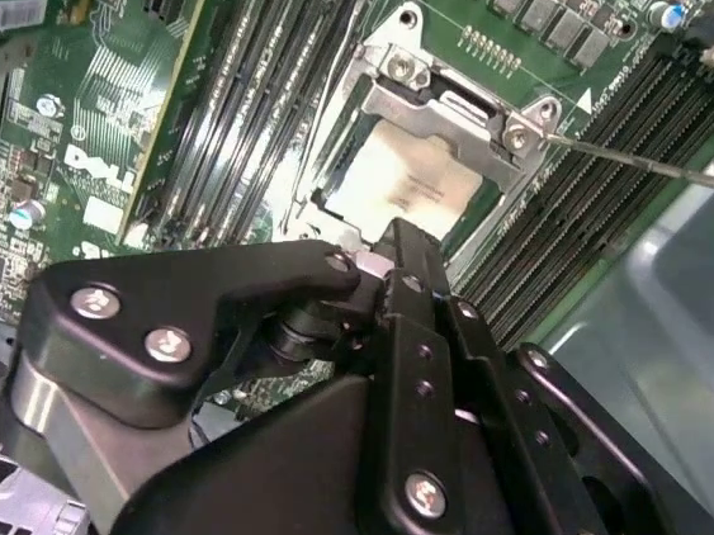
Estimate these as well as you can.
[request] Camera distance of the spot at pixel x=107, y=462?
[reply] 0.062m
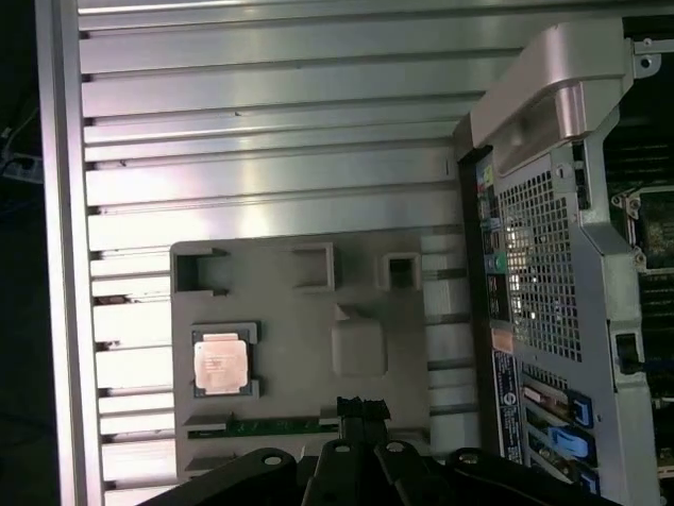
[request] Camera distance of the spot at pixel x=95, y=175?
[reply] 0.368m
